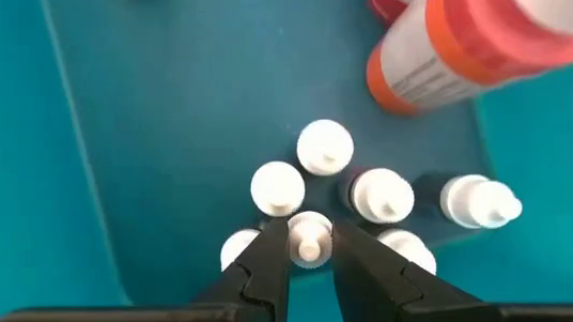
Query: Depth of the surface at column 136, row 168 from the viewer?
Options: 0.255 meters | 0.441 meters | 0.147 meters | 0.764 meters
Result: 0.147 meters
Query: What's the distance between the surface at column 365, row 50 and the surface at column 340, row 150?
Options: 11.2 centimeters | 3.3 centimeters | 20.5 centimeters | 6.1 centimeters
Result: 6.1 centimeters
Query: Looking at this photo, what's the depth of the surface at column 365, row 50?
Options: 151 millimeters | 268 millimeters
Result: 151 millimeters
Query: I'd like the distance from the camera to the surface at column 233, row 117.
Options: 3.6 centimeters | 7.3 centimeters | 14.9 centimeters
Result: 14.9 centimeters
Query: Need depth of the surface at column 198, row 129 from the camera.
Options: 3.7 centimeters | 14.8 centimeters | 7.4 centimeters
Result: 14.8 centimeters
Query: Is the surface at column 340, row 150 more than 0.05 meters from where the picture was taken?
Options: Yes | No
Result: Yes
